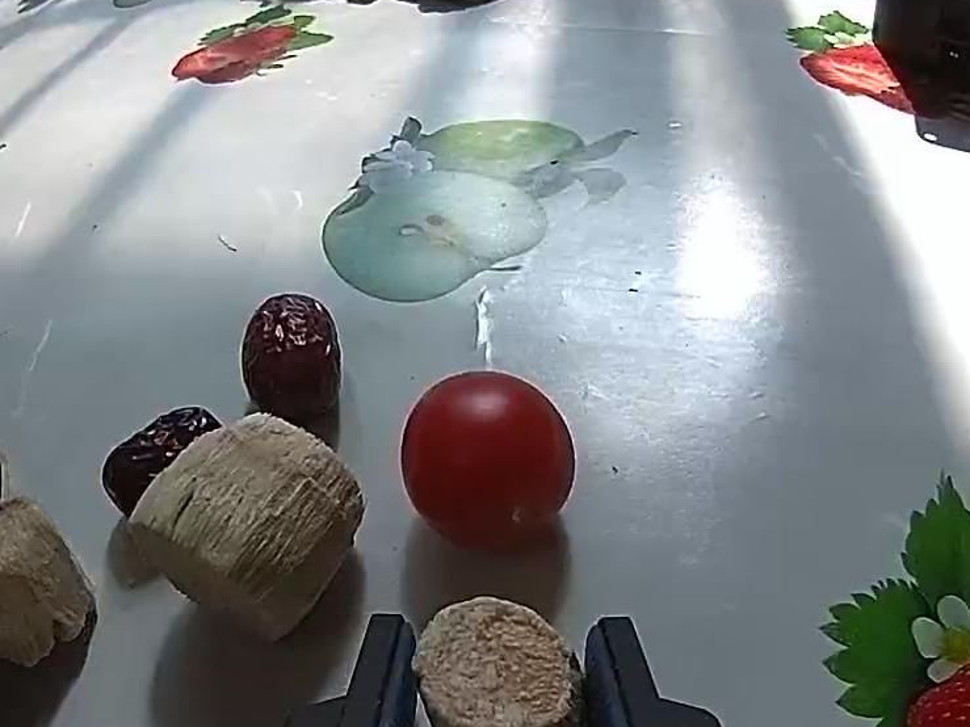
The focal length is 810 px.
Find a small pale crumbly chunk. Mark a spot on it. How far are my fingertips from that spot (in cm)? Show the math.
Where the fingertips would meet: pixel (497, 651), depth ≈ 12.9 cm
Small pale crumbly chunk: pixel (499, 707), depth ≈ 10.3 cm
Ahead = object depth − fingertip depth = 10.3 − 12.9 = -2.6 cm
Right of the fingertips ≈ 0.0 cm
Down from the fingertips ≈ 0.1 cm
Total distance = √(ahead² + right² + down²) = √((-2.6)² + 0.0² + 0.1²) = 2.6 cm
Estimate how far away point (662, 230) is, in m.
0.202
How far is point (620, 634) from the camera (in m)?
0.109
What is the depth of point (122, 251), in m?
0.223
